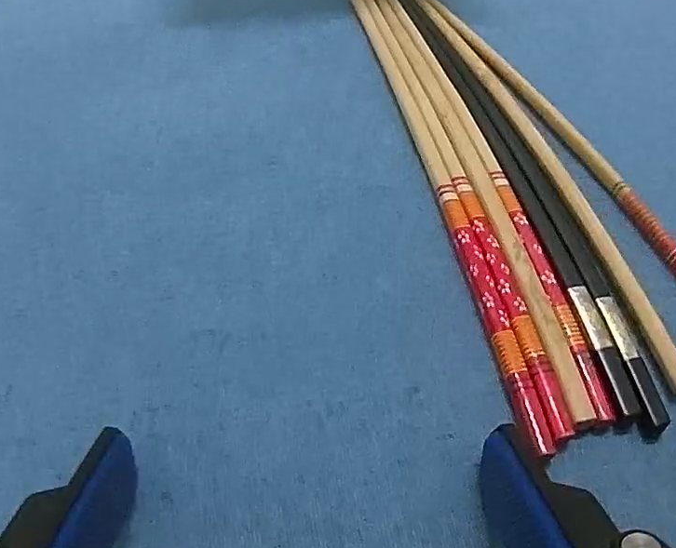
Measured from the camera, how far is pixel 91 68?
0.222 meters

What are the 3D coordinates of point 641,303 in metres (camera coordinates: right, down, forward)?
(0.088, 0.008, 0.148)

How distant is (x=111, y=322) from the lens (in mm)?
141

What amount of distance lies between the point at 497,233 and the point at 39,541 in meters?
0.141

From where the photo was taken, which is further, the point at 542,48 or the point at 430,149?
the point at 542,48

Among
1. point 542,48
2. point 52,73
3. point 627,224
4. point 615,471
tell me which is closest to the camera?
point 615,471

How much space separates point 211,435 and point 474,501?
0.199 ft

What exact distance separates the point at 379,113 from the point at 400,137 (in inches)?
0.59

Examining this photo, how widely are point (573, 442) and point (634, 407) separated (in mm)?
19

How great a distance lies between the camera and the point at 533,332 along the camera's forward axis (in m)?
0.142

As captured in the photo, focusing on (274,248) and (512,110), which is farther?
(512,110)

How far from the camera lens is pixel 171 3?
263 millimetres

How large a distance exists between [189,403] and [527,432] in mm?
80

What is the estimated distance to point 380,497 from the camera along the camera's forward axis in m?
0.117

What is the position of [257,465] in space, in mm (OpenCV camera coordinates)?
(-17, 42, 120)

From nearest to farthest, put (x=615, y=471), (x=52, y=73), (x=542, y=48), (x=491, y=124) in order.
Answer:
(x=615, y=471) → (x=491, y=124) → (x=52, y=73) → (x=542, y=48)

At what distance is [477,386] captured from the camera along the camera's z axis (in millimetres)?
135

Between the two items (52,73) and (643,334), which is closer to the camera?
(643,334)

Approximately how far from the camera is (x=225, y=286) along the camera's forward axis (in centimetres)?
15.1

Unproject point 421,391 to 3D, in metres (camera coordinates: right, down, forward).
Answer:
(0.020, 0.028, 0.134)

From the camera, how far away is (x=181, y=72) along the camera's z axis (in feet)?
0.715

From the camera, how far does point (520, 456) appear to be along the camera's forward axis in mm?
102

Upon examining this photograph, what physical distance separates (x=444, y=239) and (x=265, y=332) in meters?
0.060
